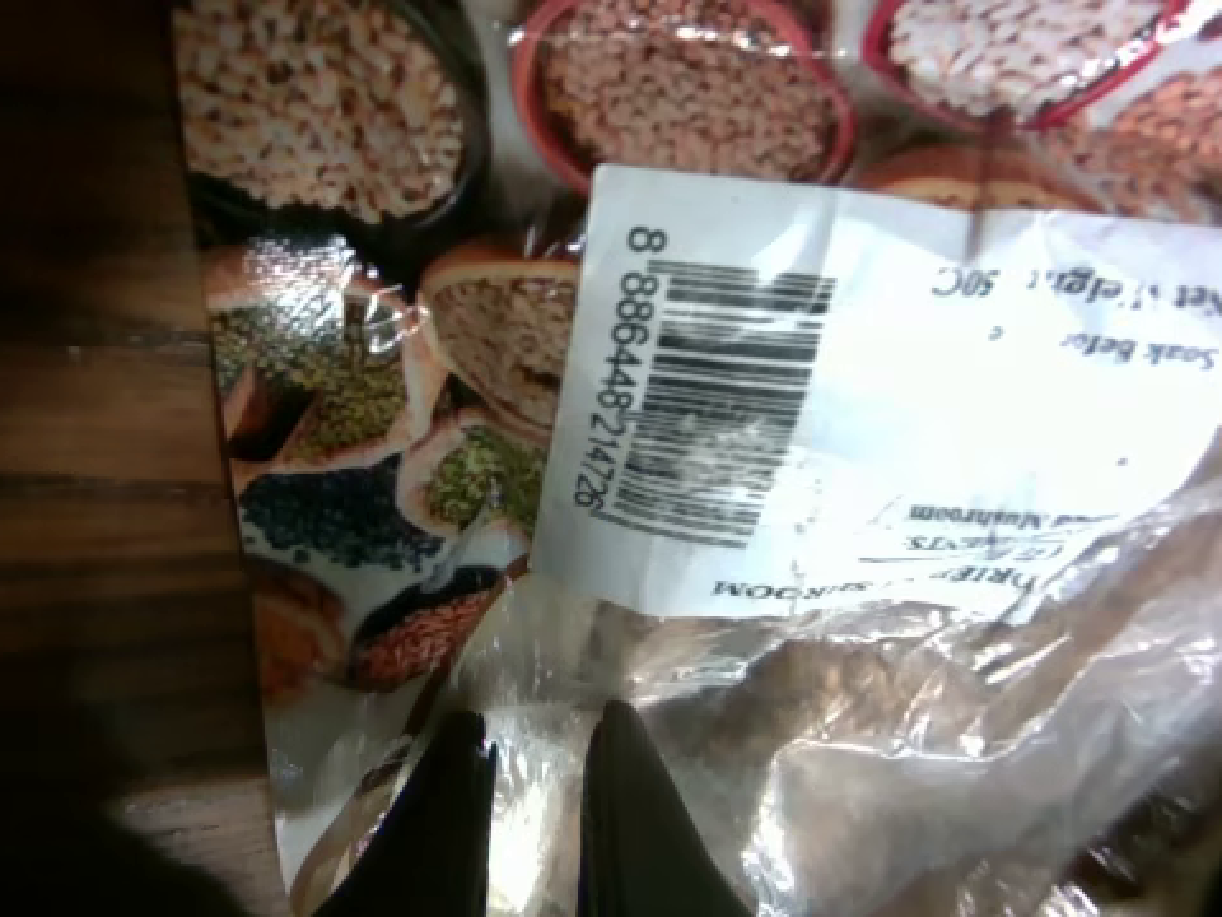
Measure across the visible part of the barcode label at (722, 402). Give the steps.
True span ≈ 1.4 cm
Edges: (645, 390), (798, 415)
Apparent span = √((798 − 645)² + (415 − 390)²) = 155 px
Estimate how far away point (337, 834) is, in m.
0.093
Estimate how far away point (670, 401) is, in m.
0.069
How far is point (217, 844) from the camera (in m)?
0.088
